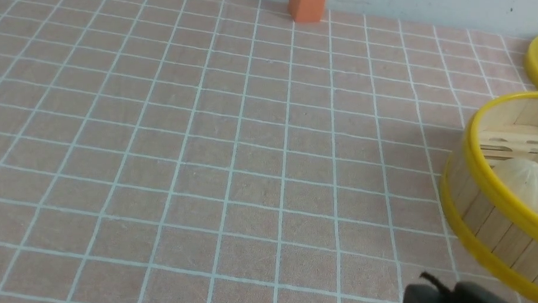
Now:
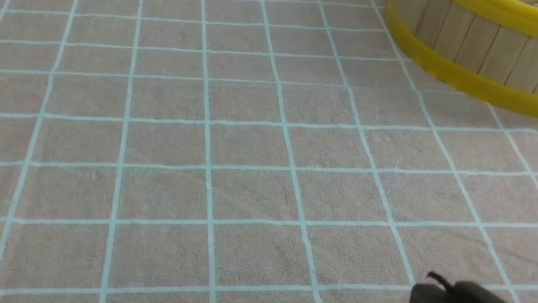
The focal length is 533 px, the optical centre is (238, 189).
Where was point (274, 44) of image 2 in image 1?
[339, 208]
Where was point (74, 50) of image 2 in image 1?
[179, 200]
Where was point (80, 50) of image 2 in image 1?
[183, 201]
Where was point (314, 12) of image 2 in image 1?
[377, 175]
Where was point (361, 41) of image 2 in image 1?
[415, 212]
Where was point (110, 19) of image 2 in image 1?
[208, 169]
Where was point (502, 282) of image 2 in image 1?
out of view
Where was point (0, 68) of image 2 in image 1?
[121, 214]
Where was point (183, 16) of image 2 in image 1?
[267, 170]
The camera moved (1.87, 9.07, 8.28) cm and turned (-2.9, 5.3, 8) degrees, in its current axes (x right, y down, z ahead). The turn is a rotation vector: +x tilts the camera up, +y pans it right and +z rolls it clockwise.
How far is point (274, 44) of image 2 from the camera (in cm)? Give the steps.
Match in image 1: (339, 208)
Lens distortion: small
Without the rotation = (339, 208) rotated by (2.9, -5.3, -8) degrees = (289, 170)
Shift in y = 170 - 44 = 126 px
Pixels from centre = 170 - 189 = -19 px
Depth = (focal length · move down - pixels from centre · move ahead) / shift = (533 · 9.07 - (-19) · 8.28) / 126 = (4834.31 - (-157.32)) / 126 = 4991.63 / 126 = 39.6 cm
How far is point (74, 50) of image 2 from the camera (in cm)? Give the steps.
Match in image 1: (179, 200)
Lens distortion: small
Without the rotation = (179, 200) rotated by (2.9, -5.3, -8) degrees = (129, 185)
Shift in y = 185 - 50 = 135 px
Pixels from centre = 185 - 189 = -4 px
Depth = (focal length · move down - pixels from centre · move ahead) / shift = (533 · 9.07 - (-4) · 8.28) / 135 = (4834.31 - (-33.12)) / 135 = 4867.43 / 135 = 36.1 cm
